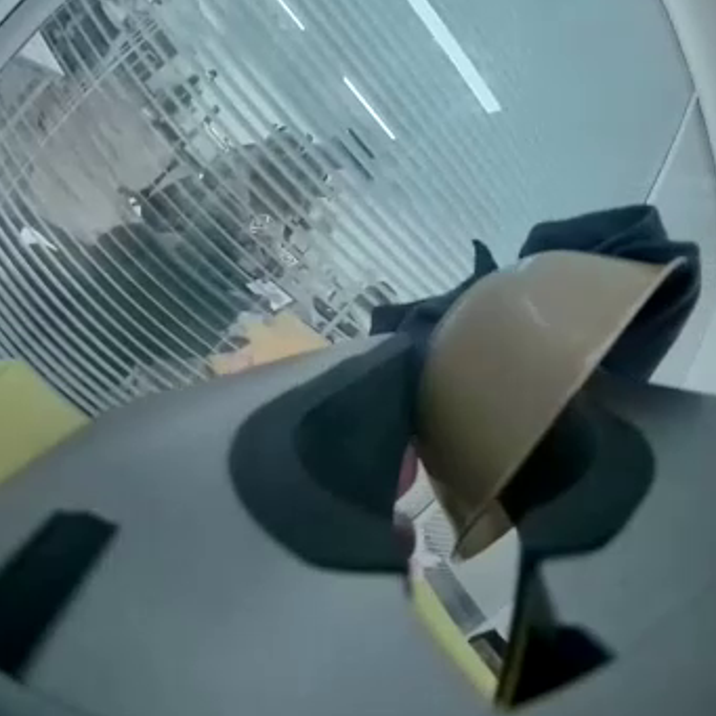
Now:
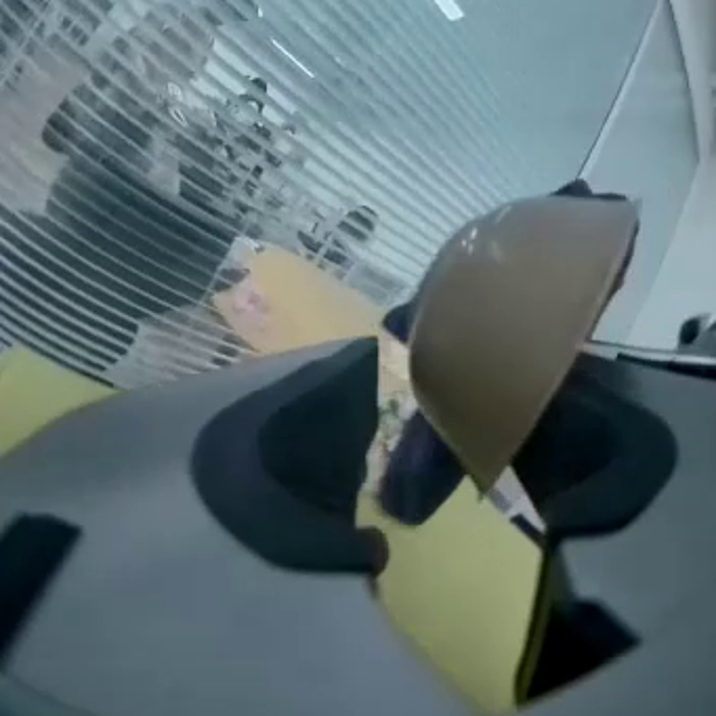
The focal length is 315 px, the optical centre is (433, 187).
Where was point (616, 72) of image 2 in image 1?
[650, 170]
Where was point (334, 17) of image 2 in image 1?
[377, 100]
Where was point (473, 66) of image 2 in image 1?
[504, 158]
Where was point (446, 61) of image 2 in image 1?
[478, 152]
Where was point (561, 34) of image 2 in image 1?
[597, 131]
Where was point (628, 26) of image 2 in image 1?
[667, 123]
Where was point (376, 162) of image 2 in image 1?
[397, 240]
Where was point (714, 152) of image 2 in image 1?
out of view
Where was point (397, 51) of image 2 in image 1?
[432, 138]
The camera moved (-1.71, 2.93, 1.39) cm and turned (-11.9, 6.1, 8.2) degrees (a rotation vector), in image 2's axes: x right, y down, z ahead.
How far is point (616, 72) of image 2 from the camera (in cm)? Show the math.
Same point in image 1: (650, 170)
Lens distortion: too large to triangulate
Estimated depth ≈ 76.2 cm
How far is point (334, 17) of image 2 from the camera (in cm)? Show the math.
Same point in image 1: (377, 100)
Lens distortion: too large to triangulate
Estimated depth ≈ 36.9 cm
